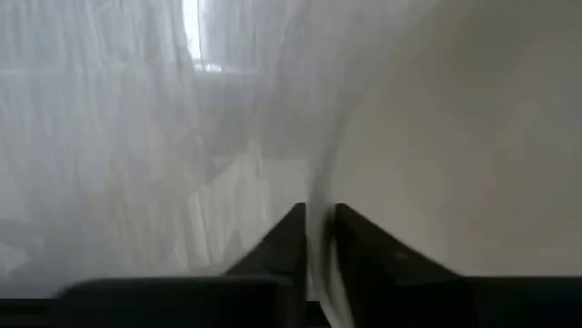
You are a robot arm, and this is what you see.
### Okay, the spot at (183, 160) versus the spot at (547, 131): which one's closer to the camera?
spot at (547, 131)

### The cream bowl seen at (455, 137) — depth in meters? Digits only.
0.105

### Let me know the depth of the spot at (184, 57). Use meters. Digits only.
0.130

### Which would the camera see as farther away: the spot at (416, 162) or the spot at (263, 259)?
spot at (416, 162)

### Distance, the spot at (416, 162) to the cream bowl seen at (455, 137) in meters? Digits only.
0.017

